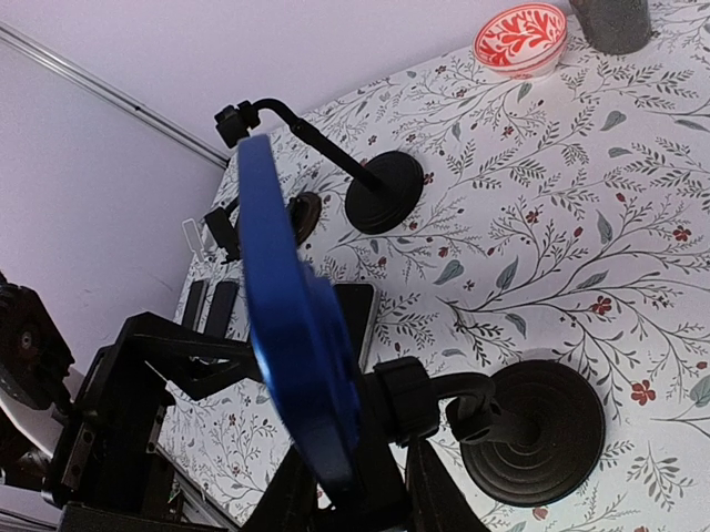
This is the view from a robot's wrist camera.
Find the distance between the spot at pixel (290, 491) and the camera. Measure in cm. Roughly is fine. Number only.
6

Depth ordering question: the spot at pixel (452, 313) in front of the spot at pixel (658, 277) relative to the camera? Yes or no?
No.

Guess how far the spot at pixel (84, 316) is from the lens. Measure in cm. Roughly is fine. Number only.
68

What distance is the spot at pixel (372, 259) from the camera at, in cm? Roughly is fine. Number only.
44

